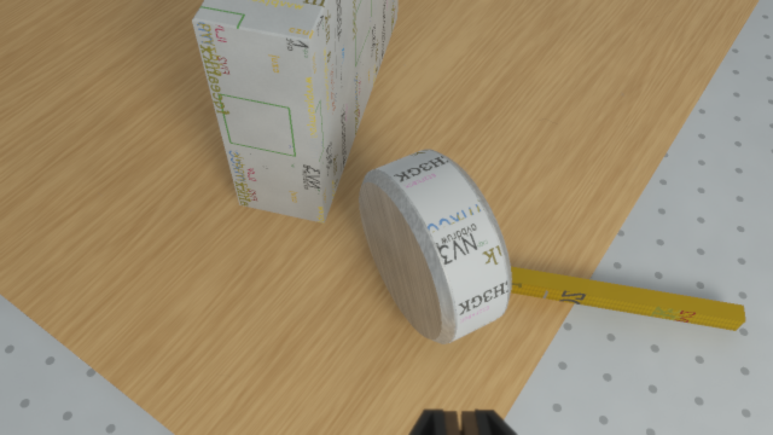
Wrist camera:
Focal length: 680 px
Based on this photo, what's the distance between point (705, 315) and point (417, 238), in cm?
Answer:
about 16 cm
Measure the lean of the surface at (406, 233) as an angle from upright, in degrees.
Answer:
about 1 deg
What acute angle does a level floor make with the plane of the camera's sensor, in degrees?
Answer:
about 35 deg
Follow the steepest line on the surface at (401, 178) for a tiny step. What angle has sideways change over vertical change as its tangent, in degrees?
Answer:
about 70 deg
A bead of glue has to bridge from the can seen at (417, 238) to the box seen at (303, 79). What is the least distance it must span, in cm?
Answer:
about 2 cm
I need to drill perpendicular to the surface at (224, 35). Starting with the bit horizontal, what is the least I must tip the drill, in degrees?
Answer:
about 0 deg
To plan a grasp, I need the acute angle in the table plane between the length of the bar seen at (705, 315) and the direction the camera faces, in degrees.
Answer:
about 82 deg
